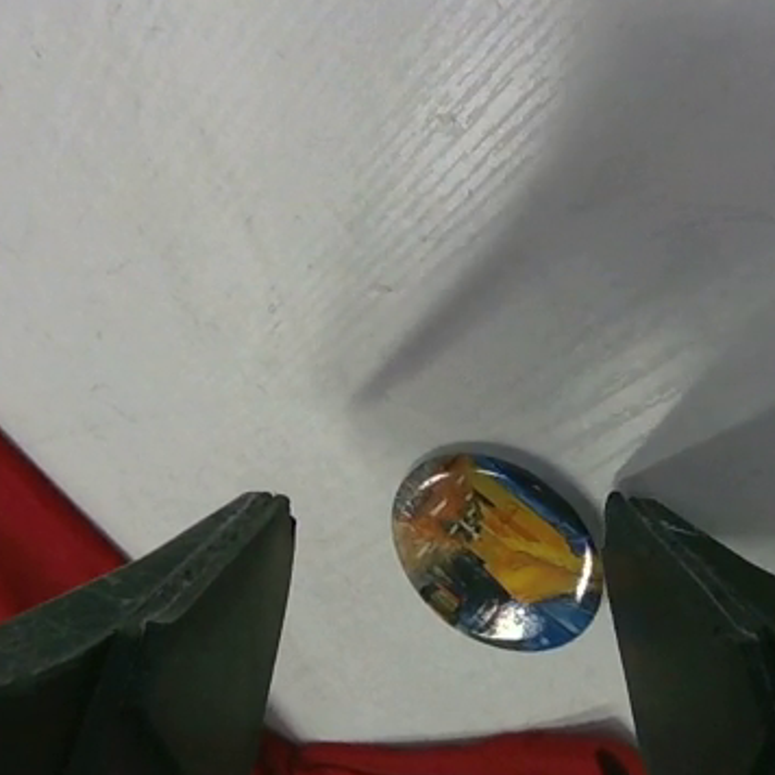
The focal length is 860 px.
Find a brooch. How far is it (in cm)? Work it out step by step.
Location: (497, 547)
Edges: (414, 469), (578, 634)
Span in the image = √((578 - 414)² + (634 - 469)²) = 233 px
Physical span ≈ 4.4 cm
Distance from the camera = focal length × physical span / span in the image = 860 × 4.4 / 233 = 16.2 cm
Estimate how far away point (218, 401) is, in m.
0.18
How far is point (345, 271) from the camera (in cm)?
14.9
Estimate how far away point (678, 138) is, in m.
0.12
